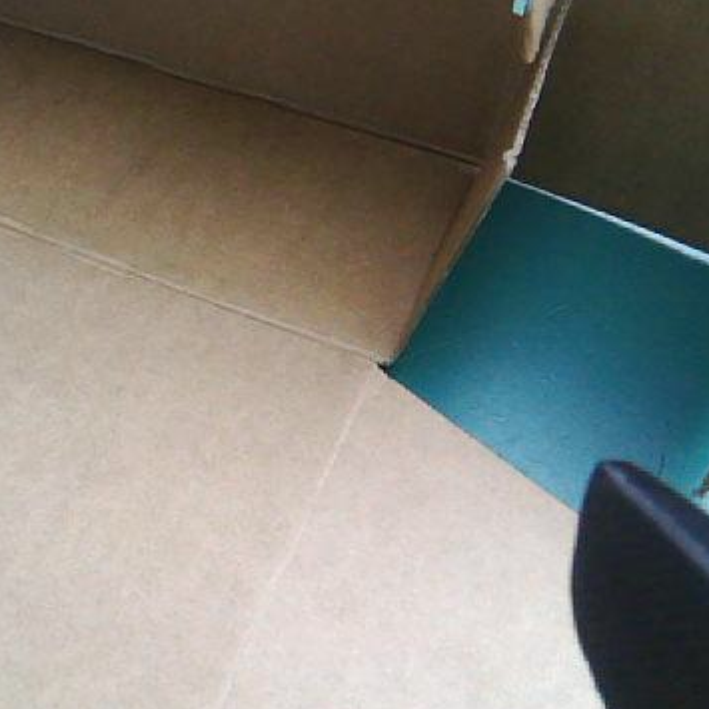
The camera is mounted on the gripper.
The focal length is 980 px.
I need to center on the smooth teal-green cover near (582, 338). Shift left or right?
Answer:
My answer: right.
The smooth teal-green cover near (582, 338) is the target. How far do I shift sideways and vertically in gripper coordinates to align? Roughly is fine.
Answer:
You'd move 10 cm to the right and 5 cm down.
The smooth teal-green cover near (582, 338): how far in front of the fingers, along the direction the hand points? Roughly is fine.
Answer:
Roughly 17 cm.
